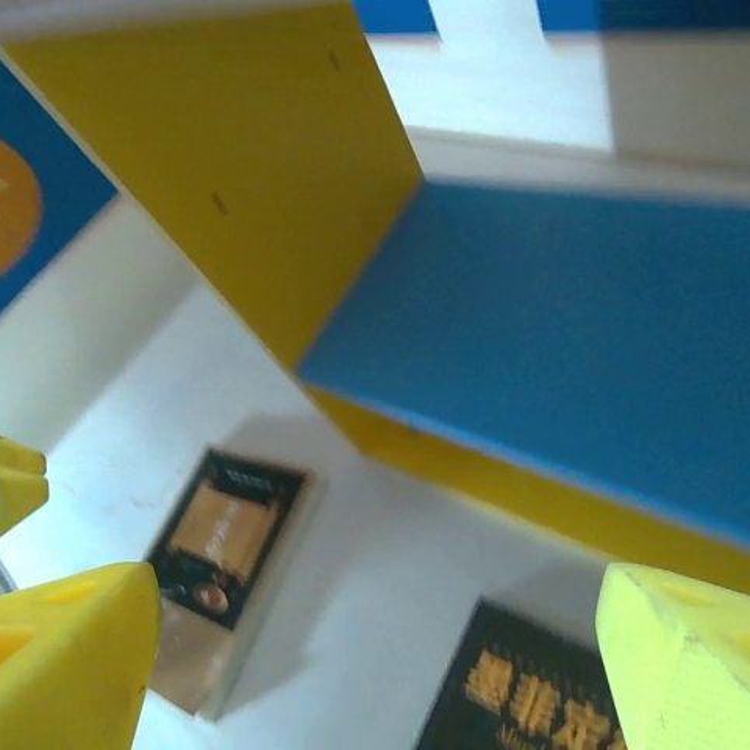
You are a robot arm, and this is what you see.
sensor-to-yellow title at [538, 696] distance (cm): 38
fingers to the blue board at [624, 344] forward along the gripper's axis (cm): 25
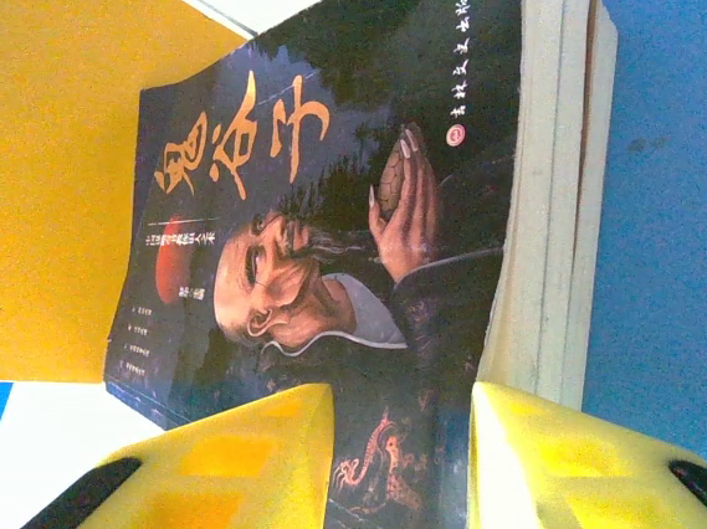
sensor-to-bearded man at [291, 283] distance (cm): 14
